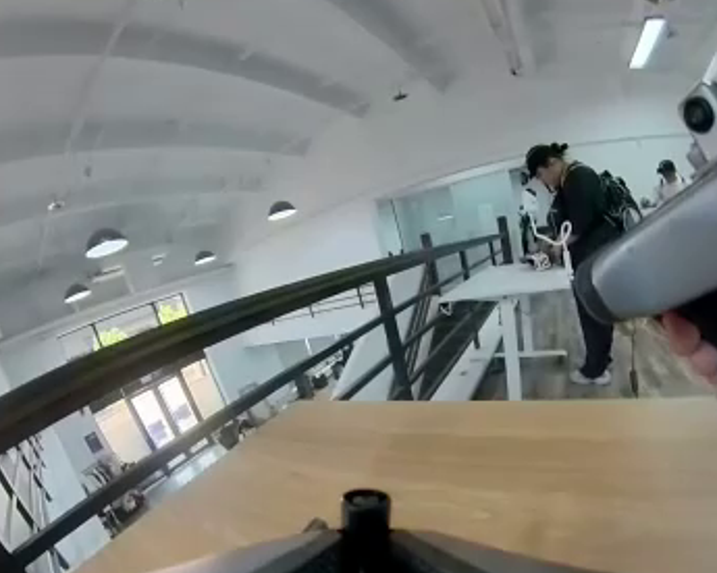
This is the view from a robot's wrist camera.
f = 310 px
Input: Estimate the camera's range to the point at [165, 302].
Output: ~6.66 m
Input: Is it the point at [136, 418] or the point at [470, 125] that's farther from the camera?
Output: the point at [136, 418]
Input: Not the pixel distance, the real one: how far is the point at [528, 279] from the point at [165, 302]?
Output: ~7.35 m
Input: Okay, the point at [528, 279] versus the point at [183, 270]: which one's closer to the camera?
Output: the point at [528, 279]
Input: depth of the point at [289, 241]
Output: ~6.82 m
